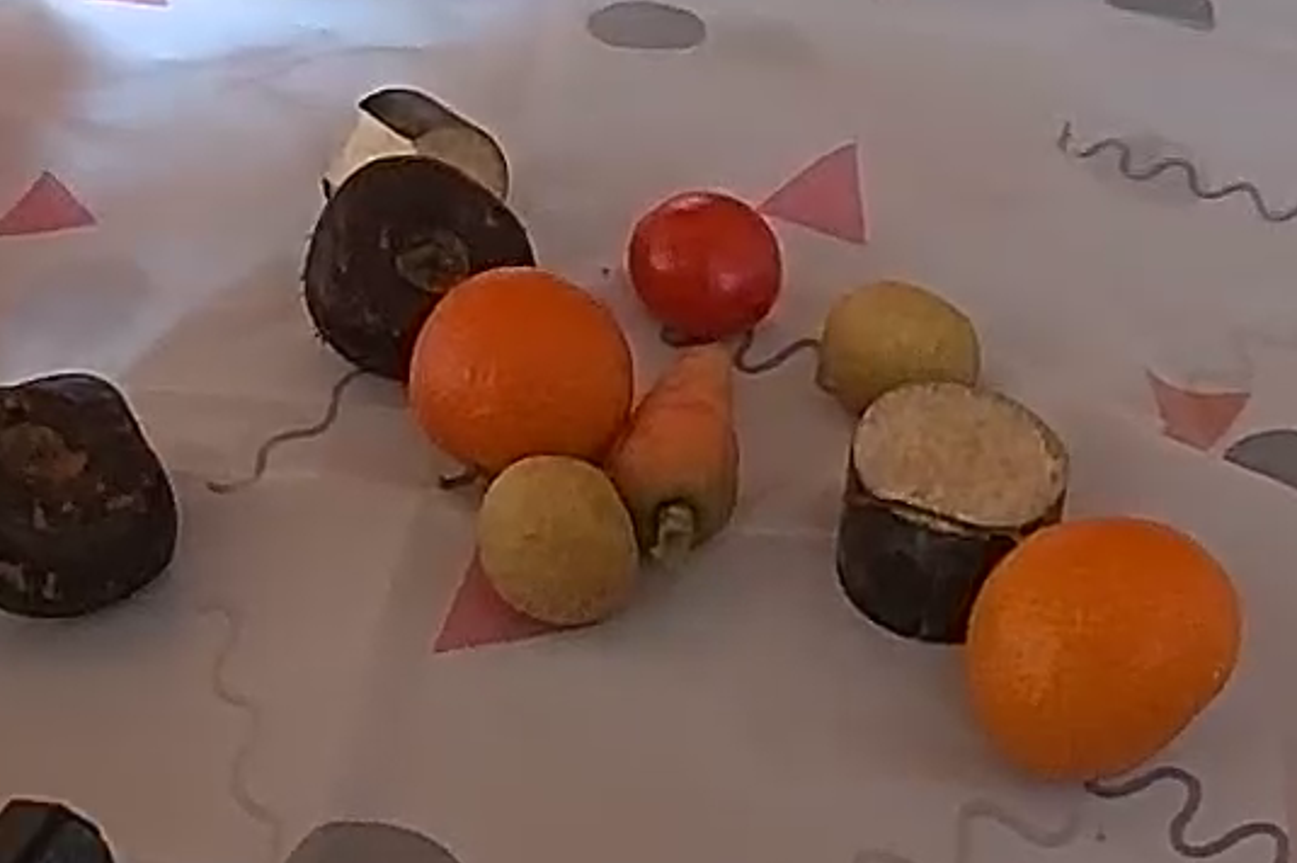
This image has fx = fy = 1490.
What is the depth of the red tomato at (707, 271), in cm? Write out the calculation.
Actual size ~ 3.1 cm
Edge pixels: (624, 271), (784, 271)
Size in the image = 784 - 624 = 160 px
Distance from the camera = focal length * actual size / size in the image = 1490 * 3.1 / 160 = 28.9 cm
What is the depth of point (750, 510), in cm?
25.6
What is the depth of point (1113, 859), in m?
0.20
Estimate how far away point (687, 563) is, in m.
0.25
